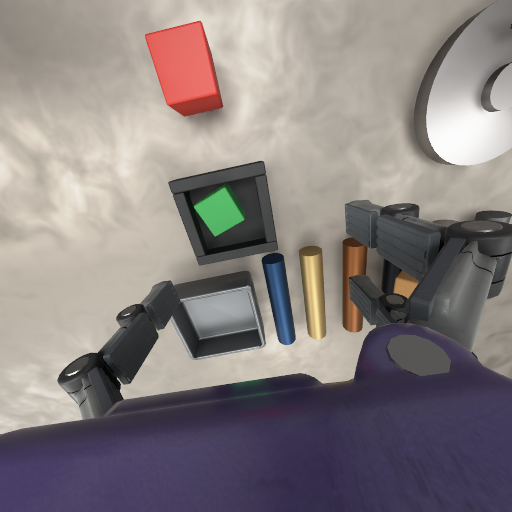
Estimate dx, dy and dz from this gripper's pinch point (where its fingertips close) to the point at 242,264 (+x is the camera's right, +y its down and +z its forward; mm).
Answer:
(-25, 1, 191)

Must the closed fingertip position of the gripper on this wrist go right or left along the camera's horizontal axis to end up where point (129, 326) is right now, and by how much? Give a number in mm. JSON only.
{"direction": "left", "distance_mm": 69}

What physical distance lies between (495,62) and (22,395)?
0.986 metres

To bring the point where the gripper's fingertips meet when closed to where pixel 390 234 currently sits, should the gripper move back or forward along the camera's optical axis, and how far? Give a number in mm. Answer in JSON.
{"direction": "back", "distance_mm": 60}

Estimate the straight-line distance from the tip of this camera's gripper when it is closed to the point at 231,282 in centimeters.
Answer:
17.4

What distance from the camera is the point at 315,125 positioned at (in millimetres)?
254

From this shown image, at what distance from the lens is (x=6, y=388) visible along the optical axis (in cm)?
44.3

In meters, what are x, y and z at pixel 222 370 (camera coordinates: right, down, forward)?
(-0.077, 0.262, 0.456)

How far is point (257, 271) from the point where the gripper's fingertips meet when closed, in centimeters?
19.9

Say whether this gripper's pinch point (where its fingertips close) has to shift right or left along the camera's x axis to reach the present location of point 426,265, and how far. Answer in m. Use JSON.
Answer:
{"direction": "right", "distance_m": 0.058}

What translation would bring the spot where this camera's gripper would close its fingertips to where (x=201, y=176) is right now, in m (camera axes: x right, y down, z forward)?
(-0.068, -0.109, 0.094)

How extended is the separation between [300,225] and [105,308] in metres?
0.375

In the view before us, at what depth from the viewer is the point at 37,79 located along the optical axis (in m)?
0.220

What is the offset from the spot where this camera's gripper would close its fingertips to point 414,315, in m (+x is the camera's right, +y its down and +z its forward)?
(0.033, 0.000, -0.103)

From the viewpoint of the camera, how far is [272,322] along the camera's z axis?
1.310 feet

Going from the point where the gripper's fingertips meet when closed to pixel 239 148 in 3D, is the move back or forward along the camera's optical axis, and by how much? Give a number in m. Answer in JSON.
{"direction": "forward", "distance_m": 0.114}

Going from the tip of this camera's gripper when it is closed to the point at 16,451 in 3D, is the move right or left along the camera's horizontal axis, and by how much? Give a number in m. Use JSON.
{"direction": "left", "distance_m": 0.037}

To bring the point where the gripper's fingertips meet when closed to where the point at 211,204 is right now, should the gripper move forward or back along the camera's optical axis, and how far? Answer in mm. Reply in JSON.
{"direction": "forward", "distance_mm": 88}

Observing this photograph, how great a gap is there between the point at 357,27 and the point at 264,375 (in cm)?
59.6

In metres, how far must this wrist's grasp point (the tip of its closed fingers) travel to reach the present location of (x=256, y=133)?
0.201
